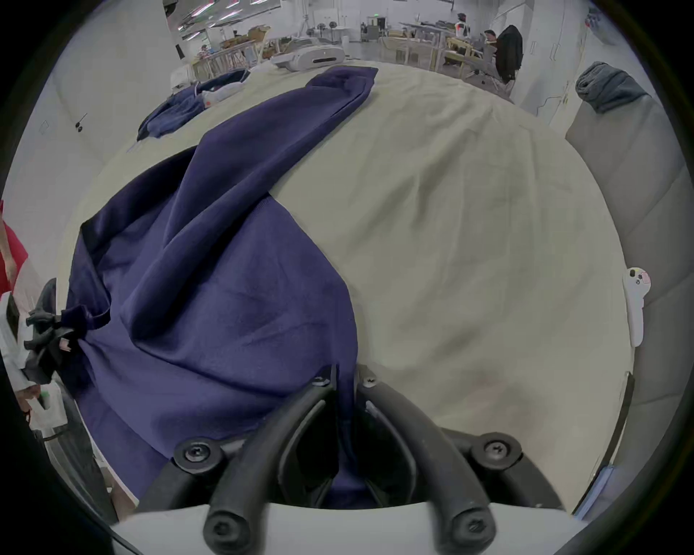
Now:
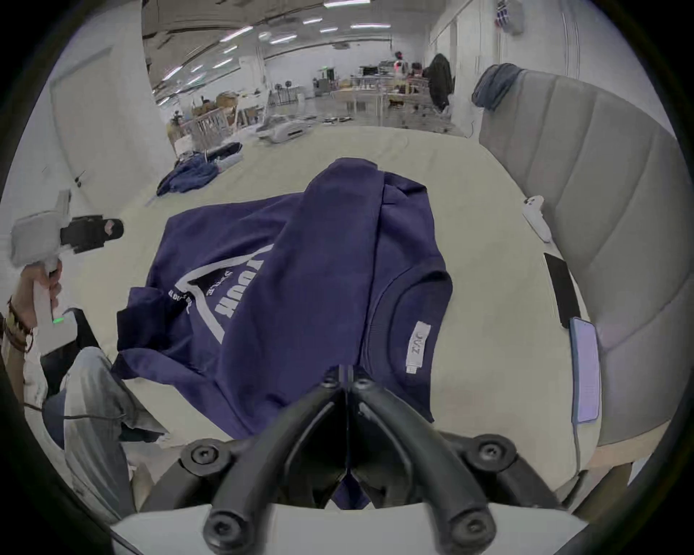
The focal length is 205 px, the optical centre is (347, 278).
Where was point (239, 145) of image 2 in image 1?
[244, 73]
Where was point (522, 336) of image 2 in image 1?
out of view
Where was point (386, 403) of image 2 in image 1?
on the gripper
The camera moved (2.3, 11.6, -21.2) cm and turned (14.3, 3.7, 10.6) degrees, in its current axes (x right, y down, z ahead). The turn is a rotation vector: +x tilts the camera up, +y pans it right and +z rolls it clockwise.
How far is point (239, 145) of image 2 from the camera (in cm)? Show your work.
Match in image 1: (244, 73)
Lens distortion: too large to triangulate
Estimated depth ≈ 66.8 cm
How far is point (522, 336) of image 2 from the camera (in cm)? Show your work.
Match in image 1: out of view, so can't triangulate
Estimated depth ≈ 19.6 cm
